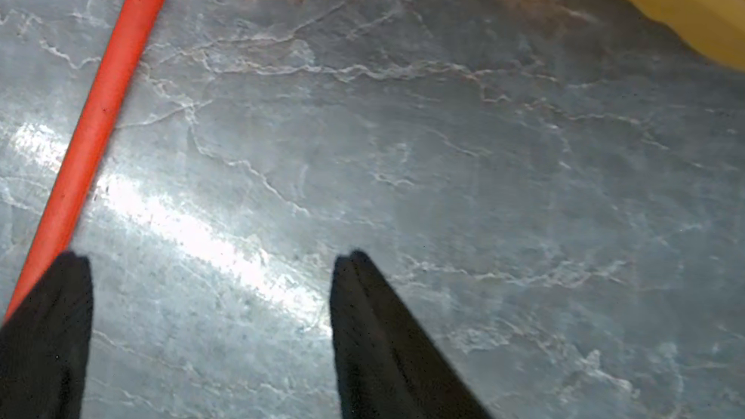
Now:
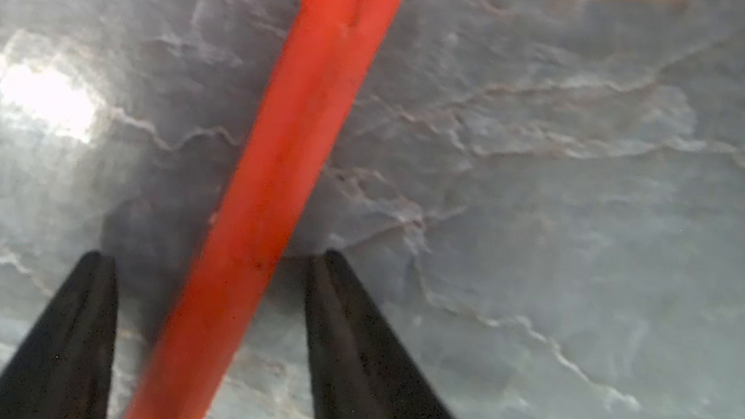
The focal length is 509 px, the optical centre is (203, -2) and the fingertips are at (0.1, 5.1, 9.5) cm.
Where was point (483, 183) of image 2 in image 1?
[220, 87]
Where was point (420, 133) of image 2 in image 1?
[190, 61]
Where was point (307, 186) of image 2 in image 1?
[128, 77]
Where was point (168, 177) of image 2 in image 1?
[75, 82]
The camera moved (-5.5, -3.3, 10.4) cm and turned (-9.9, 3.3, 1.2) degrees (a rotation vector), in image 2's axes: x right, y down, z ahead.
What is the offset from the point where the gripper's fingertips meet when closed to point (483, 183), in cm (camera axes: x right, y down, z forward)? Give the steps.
Same point in image 1: (220, 87)
Lens distortion: small
Corrected for the turn = (220, 87) rotated by (9.9, -3.3, -1.2) degrees = (191, -2)
Disparity in x = 191 − 483 = -292 px
Pixels from centre = 191 − 203 = -12 px
Depth = (focal length × move right − pixels from centre × move ahead) ÷ disparity = (509 × (-5.5) − (-12) × 10.4) ÷ (-292) = (-2799.5 − (-124.8)) ÷ (-292) = -2674.7 ÷ (-292) = 9.2 cm
Right of the camera ≈ 5.1 cm
Down from the camera ≈ 3.1 cm
From the fingertips = (right, down, depth) − fingertips = (5.1, 3.1, 9.2) − (0.1, 5.1, 9.5) = (5.0, -2.0, -0.3) cm
Between the fingers? no
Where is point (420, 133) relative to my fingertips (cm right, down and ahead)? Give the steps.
Same point in image 1: (190, 61)
Lens distortion: small
Corrected for the turn = (190, 61) rotated by (9.9, -3.3, -1.2) degrees = (161, -27)
Disparity in x = 161 − 420 = -259 px
Pixels from centre = 161 − 203 = -42 px
Depth = (focal length × move right − pixels from centre × move ahead) ÷ disparity = (509 × (-5.5) − (-42) × 10.4) ÷ (-259) = (-2799.5 − (-436.8)) ÷ (-259) = -2362.7 ÷ (-259) = 9.1 cm
Right of the camera = (x − centre x) × depth ÷ focal length = (420 − 203) × 9.1 ÷ 509 = 3.9 cm
Down from the camera = (y − centre y) × depth ÷ focal length = (133 − (-2)) × 9.1 ÷ 509 = 2.4 cm
From the fingertips = (right, down, depth) − fingertips = (3.9, 2.4, 9.1) − (0.1, 5.1, 9.5) = (3.8, -2.7, -0.4) cm
Between the fingers? no
